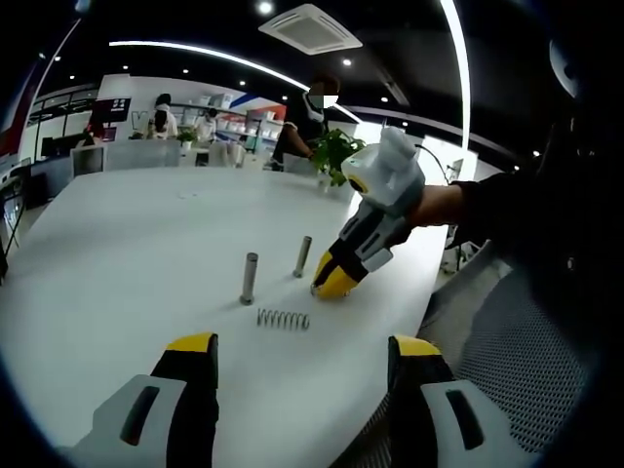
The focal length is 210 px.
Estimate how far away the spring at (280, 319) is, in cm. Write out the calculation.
Physical size ≈ 5.4 cm
Opposite edges: (257, 316), (309, 323)
Size in pixels = √((309 - 257)² + (323 - 316)²) = 52 px
Depth = focal length × physical size / size in pixels = 210 × 5.4 / 52 = 21.8 cm
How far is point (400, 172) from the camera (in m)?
0.177
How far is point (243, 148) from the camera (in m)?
2.759
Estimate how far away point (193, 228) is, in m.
0.334
